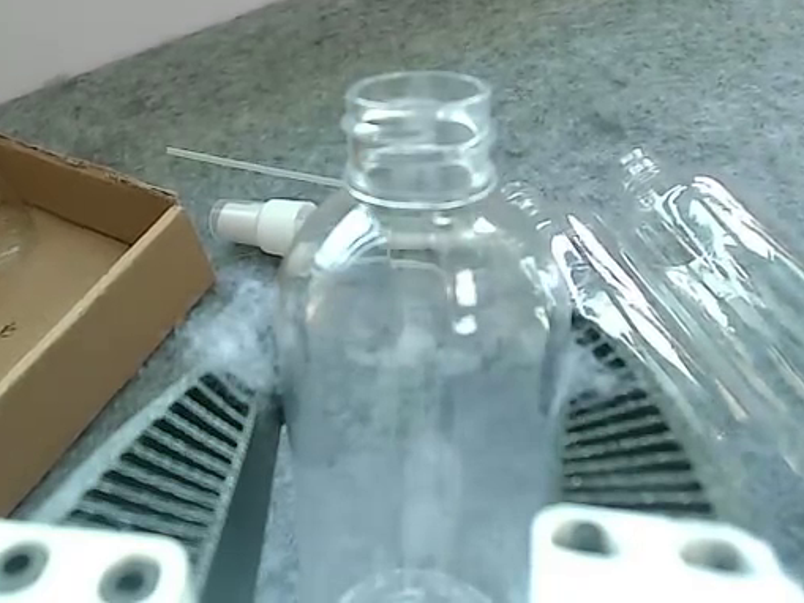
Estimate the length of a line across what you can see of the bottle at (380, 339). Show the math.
Physical size ~ 4.3 cm
Opposite edges: (279, 343), (549, 334)
Size in pixels = sqrt((549 - 279)**2 + (343 - 334)**2) = 270 px
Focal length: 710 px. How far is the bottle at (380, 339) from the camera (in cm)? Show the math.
Distance from the camera = focal length * physical size / size in pixels = 710 * 4.3 / 270 = 11.3 cm
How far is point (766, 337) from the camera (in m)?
0.213
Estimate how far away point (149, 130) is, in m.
0.374
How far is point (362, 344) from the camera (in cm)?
10.9
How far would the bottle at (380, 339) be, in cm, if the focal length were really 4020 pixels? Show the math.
Distance from the camera = focal length * physical size / size in pixels = 4020 * 4.3 / 270 = 64.0 cm
